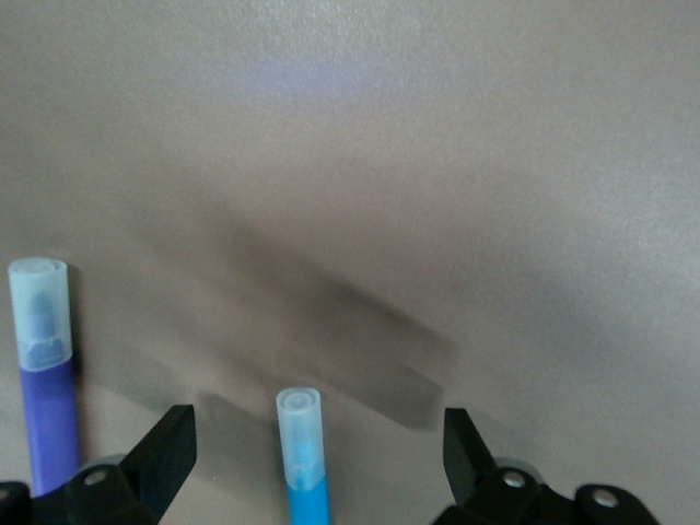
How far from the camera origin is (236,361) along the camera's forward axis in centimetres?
15.1

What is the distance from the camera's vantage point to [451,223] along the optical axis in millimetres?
131

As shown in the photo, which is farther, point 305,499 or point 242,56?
point 305,499

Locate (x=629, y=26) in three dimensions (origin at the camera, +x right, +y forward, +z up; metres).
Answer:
(0.074, 0.112, 0.063)

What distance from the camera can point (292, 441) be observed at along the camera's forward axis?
0.497ft

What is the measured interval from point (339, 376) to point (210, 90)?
0.333 ft

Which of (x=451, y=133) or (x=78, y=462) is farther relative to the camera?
(x=78, y=462)

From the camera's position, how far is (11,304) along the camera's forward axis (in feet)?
0.484

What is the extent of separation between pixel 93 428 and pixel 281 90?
14.6cm

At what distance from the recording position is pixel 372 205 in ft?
0.427

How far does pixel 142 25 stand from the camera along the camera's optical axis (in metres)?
0.117

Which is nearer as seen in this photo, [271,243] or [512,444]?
[271,243]

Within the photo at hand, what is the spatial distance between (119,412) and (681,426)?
207mm

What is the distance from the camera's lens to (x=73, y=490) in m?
0.100

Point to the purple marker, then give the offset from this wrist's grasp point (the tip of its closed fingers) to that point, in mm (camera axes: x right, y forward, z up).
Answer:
(46, 383), offset (-95, -19, 19)

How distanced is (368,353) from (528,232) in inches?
2.60

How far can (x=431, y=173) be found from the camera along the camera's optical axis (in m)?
0.126

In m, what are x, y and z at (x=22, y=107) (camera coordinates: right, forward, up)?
(-0.099, 0.126, 0.047)
